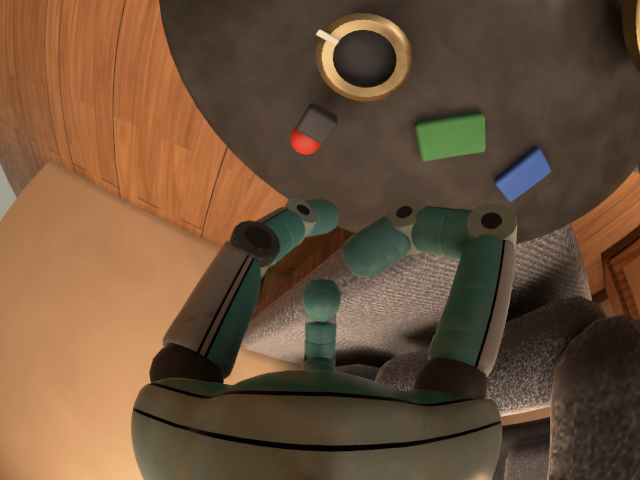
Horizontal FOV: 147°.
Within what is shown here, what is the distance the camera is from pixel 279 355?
1.010 meters

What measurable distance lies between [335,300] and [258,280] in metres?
0.047

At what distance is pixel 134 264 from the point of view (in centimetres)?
92.6

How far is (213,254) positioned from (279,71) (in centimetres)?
115.2

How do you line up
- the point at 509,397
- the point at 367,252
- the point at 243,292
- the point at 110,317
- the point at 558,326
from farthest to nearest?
the point at 110,317 > the point at 509,397 > the point at 558,326 > the point at 367,252 > the point at 243,292

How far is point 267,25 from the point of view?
13.1 centimetres

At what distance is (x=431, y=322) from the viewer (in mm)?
510

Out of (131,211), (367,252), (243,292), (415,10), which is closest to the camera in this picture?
(243,292)

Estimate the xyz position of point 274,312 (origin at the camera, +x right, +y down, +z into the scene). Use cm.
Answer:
(-13.4, 21.4, 70.7)

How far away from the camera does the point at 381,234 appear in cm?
8.9

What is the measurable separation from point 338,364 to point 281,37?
1110 millimetres

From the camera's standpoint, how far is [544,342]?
0.232m

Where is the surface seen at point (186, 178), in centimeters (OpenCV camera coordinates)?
(-52.8, -24.3, 86.9)

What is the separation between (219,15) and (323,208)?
17.3 cm

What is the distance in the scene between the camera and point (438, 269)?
0.345 meters

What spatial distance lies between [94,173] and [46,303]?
0.690 m

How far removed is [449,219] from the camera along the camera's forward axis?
7.6cm

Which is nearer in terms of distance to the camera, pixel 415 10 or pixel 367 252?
pixel 367 252

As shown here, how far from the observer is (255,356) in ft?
3.393

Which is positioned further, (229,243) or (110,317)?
(110,317)

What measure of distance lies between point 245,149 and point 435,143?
174 millimetres

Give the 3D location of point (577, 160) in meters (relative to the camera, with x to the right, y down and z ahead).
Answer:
(0.274, -0.085, 0.153)

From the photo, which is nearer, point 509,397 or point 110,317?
point 509,397
